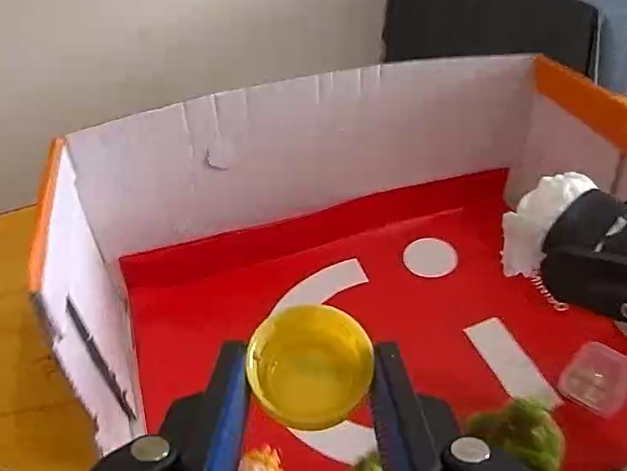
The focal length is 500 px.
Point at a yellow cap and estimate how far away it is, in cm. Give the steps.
Location: (310, 368)
Endpoints: (309, 305), (309, 429)
Span in the image = 429 - 305 = 124 px
Real span ≈ 3.0 cm
Depth = focal length * real span / span in the image = 500 * 3.0 / 124 = 12.1 cm
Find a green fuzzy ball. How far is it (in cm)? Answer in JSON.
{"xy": [523, 427], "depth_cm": 16.6}
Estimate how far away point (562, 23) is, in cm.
73.7
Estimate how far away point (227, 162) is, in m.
0.241
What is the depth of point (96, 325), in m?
0.202
